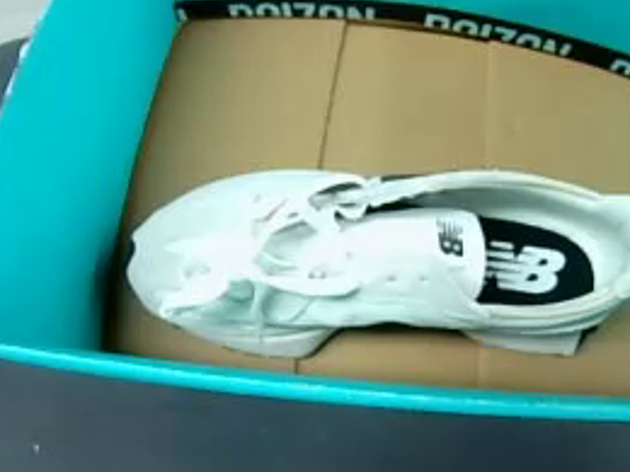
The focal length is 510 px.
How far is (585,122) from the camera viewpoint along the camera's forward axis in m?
0.34

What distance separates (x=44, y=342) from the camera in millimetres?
255

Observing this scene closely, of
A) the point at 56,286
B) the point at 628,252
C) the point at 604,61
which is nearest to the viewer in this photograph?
the point at 628,252

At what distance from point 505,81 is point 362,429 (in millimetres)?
272

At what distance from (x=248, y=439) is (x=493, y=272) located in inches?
7.20

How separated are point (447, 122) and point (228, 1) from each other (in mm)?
198

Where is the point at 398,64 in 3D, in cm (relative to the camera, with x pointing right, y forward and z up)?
(5.6, 37.1, 13.1)

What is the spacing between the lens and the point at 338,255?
24.7 centimetres

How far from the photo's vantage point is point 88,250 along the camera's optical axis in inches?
12.11

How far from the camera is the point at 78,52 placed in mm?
265

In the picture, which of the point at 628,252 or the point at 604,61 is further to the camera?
the point at 604,61

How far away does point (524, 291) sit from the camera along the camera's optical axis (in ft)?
0.86

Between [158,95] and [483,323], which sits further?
[158,95]

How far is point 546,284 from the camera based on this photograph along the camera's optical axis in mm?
264

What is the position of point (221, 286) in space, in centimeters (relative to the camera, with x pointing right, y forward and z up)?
(-4.6, 25.1, -2.3)

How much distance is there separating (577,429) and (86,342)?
1.072 feet

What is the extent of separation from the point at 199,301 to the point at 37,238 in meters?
0.10

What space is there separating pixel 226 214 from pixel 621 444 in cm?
29.3

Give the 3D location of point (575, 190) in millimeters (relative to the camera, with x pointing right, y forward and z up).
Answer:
(131, 240, 28)

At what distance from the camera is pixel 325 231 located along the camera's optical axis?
24.9 centimetres

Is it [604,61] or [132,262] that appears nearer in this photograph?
[132,262]

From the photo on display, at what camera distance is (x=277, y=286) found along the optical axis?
247 mm

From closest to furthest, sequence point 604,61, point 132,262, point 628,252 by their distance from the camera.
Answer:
point 628,252 → point 132,262 → point 604,61
